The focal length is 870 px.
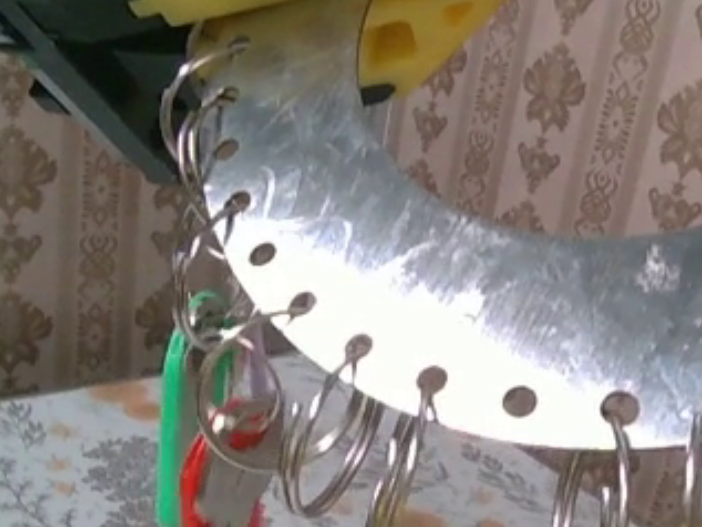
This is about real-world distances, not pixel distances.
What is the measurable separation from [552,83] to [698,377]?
0.671m

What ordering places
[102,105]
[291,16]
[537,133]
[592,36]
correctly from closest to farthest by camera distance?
[291,16]
[102,105]
[592,36]
[537,133]

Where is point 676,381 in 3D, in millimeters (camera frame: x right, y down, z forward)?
(35, 13, 89)

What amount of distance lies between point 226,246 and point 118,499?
50.9cm

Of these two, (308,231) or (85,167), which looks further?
(85,167)

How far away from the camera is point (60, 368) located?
81.1 centimetres

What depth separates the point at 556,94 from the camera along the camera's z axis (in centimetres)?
72.1

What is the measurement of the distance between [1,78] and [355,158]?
653 millimetres

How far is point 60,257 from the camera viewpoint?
2.558ft

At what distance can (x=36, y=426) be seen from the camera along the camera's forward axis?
0.666 meters

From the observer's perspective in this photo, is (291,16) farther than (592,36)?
No

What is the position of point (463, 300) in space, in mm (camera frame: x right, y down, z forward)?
(14, 4, 105)

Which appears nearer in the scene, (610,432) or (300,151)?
(610,432)

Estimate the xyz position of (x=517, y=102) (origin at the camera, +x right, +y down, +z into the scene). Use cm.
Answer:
(14.7, -14.1, 75.8)

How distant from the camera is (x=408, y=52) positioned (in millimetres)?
160

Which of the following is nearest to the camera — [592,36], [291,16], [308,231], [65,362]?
[308,231]

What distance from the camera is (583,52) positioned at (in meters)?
0.697

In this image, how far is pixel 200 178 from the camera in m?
0.136

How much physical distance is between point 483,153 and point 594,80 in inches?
5.39

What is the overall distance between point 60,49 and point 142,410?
58.2 centimetres

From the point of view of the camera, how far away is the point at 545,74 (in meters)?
0.731

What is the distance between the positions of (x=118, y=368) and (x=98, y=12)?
2.385 feet

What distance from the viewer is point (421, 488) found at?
0.646m
